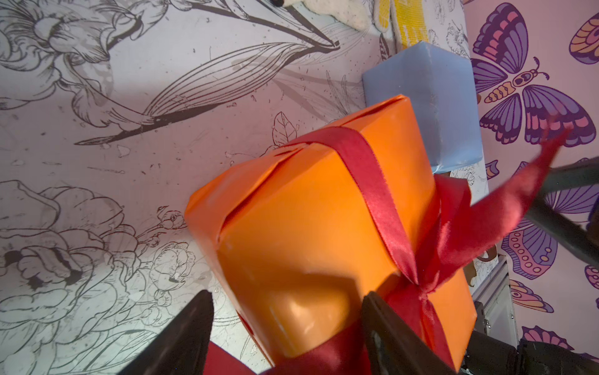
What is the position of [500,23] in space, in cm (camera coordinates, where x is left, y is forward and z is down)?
(-49.5, 49.2, -35.1)

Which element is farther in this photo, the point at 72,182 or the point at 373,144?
the point at 72,182

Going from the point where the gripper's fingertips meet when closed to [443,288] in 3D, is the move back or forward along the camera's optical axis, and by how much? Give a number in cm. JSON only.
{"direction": "forward", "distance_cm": 3.7}

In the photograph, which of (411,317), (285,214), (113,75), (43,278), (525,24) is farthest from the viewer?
(525,24)

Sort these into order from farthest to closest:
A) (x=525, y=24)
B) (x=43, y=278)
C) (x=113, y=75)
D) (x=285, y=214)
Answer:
1. (x=525, y=24)
2. (x=113, y=75)
3. (x=43, y=278)
4. (x=285, y=214)

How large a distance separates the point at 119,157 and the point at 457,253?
216 millimetres

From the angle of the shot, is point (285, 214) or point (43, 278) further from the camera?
point (43, 278)

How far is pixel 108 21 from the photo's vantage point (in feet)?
0.48

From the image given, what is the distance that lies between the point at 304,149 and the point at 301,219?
0.03m

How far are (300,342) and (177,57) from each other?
0.20 meters

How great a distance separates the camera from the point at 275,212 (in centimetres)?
7.7

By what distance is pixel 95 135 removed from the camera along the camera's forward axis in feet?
0.45

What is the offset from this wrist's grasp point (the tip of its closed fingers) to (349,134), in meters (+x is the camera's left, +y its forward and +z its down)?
(-0.029, 0.009, -0.073)

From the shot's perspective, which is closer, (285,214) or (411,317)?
(285,214)

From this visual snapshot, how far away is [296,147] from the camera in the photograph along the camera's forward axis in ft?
0.36

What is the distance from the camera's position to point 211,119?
17.8 cm

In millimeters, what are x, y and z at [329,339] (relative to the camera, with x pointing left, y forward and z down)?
(-15, 82, 57)

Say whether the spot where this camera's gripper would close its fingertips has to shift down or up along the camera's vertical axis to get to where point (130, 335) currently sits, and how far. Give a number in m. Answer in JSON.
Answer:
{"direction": "down", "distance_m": 0.044}

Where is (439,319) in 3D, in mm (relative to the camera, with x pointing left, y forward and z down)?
(-89, 124, 75)

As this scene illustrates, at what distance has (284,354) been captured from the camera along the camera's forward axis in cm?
7.5

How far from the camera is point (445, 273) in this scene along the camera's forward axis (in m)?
0.11

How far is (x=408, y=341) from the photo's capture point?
6.5cm

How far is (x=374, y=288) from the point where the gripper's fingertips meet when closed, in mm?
40

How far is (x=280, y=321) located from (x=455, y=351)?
0.14 meters

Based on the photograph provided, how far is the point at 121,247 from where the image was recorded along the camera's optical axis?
0.14m

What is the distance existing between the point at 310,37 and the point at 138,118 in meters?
0.20

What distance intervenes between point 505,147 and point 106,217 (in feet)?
2.48
